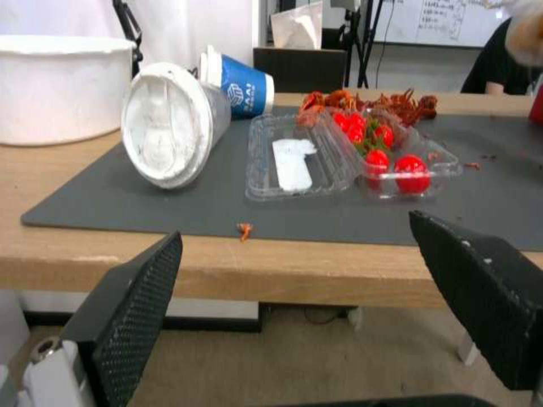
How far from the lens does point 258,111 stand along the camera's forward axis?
479mm

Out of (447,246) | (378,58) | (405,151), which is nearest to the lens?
(447,246)

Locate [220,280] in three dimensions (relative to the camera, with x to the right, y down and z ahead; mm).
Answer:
(-36, 40, 197)

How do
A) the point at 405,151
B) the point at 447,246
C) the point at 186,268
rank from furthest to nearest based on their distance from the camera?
the point at 405,151 > the point at 186,268 > the point at 447,246

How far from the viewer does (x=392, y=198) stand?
278 millimetres

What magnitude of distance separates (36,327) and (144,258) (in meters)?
1.468

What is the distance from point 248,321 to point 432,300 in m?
0.989

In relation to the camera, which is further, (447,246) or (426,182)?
(426,182)

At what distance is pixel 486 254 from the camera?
0.083 m

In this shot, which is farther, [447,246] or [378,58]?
[378,58]

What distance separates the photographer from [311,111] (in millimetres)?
445

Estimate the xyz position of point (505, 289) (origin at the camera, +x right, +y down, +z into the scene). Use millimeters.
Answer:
(63, 17, 73)

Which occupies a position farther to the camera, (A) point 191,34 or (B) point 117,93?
(A) point 191,34

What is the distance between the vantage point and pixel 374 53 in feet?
8.069

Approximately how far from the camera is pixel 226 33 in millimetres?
712

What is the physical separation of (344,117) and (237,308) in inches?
33.06

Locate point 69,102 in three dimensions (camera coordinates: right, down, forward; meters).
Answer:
(-0.259, -0.100, 0.351)

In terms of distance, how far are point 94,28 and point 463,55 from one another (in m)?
2.877

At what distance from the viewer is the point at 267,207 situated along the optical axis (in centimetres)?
25.8

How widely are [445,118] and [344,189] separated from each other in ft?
1.374

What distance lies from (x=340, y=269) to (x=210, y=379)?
938 mm

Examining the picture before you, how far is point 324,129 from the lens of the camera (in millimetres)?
373

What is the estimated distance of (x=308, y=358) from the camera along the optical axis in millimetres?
1051
